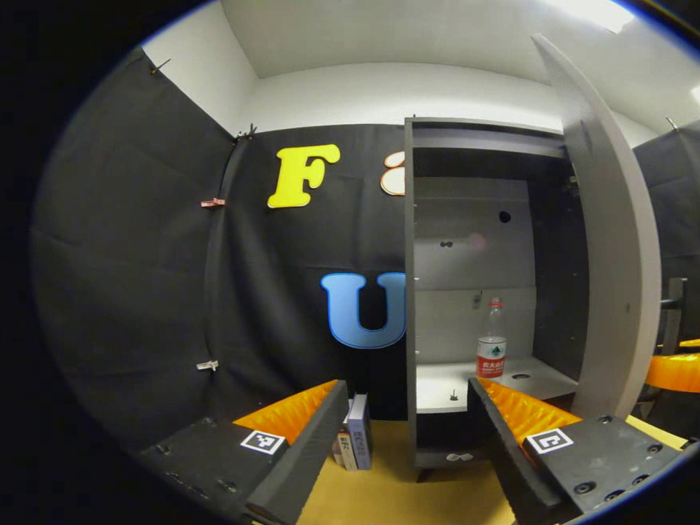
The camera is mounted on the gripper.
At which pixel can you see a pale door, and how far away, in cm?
(612, 251), 24.9 centimeters
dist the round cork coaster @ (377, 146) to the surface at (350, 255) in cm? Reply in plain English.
This photo doesn't show any round cork coaster.
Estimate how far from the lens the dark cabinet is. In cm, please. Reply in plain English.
Estimated at 40.9 centimeters.
